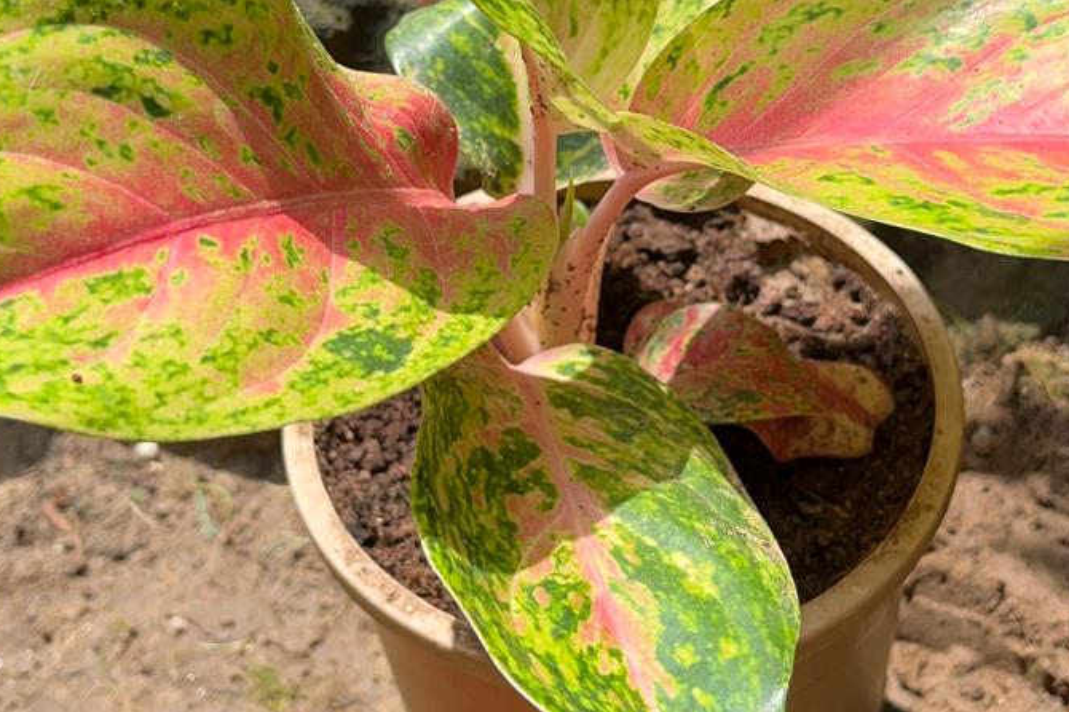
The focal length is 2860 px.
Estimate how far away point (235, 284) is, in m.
0.510
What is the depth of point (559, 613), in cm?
53.3
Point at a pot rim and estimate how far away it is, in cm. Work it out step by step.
Location: (832, 597)
Opposite edges: (335, 578), (954, 388)
Apparent span = √((954 - 335)² + (578 - 388)²) = 648 px
Physical span ≈ 14.5 cm
Distance from the camera = focal length · physical span / apparent span = 2860 · 14.5 / 648 = 64.0 cm
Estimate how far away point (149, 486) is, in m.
0.836
